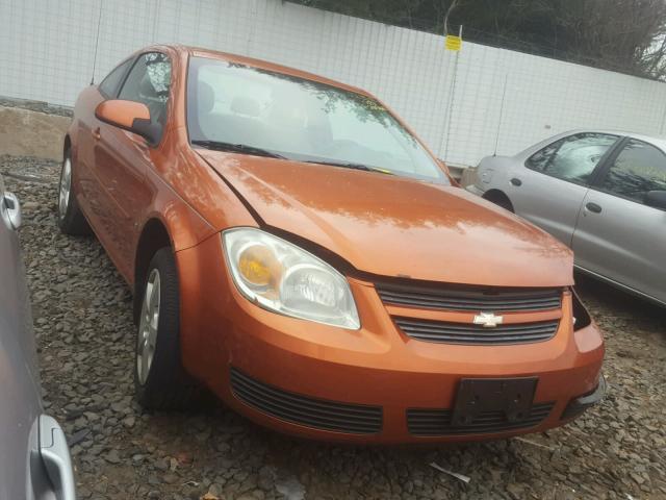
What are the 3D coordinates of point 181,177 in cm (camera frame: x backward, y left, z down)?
(-249, 61, -29)

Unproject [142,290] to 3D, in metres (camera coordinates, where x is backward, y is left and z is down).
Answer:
(-2.73, 0.84, 0.18)

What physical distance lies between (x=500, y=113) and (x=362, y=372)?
9.05 m

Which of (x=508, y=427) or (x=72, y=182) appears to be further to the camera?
(x=72, y=182)

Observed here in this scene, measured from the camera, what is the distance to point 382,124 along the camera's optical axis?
360 cm

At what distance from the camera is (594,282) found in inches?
215

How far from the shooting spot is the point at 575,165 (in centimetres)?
519

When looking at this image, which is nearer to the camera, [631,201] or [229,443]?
[229,443]

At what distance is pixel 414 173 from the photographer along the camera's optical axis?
328 centimetres

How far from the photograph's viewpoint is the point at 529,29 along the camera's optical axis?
14672 mm

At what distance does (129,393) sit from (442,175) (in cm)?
194

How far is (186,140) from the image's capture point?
2695mm

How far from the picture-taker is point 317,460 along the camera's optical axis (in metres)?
2.37

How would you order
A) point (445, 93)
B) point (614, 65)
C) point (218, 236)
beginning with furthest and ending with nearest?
point (614, 65) > point (445, 93) > point (218, 236)

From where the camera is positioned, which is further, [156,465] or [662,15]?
[662,15]

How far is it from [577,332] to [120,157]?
233 cm

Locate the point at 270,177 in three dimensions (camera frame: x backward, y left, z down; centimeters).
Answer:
(-246, 25, -29)

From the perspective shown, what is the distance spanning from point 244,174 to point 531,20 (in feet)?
45.7

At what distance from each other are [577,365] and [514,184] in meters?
3.53

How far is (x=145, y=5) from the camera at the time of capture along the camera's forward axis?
26.8ft

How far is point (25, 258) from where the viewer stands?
405cm

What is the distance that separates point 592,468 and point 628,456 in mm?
275

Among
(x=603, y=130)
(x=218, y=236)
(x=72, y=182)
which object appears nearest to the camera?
(x=218, y=236)
